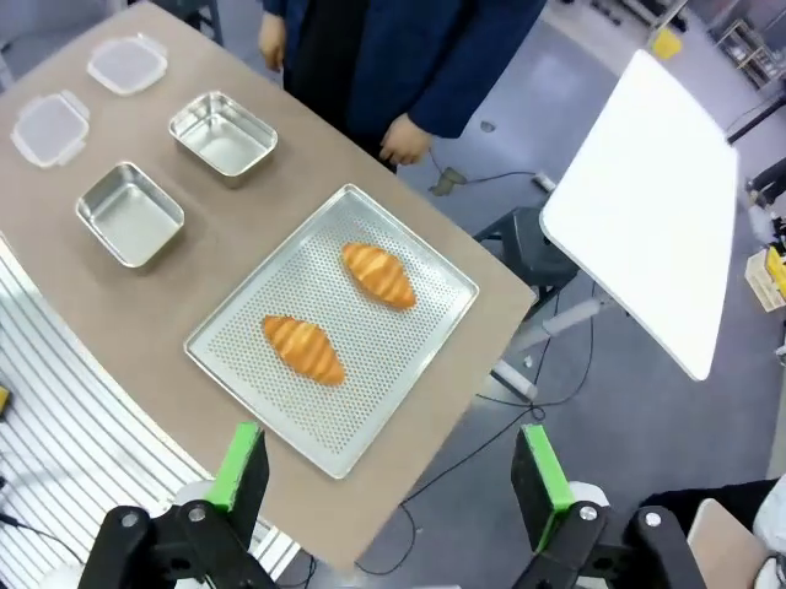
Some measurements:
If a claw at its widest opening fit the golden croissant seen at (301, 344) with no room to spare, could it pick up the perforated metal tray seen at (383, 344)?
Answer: no
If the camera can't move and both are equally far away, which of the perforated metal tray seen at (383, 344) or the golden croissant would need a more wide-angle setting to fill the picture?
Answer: the perforated metal tray
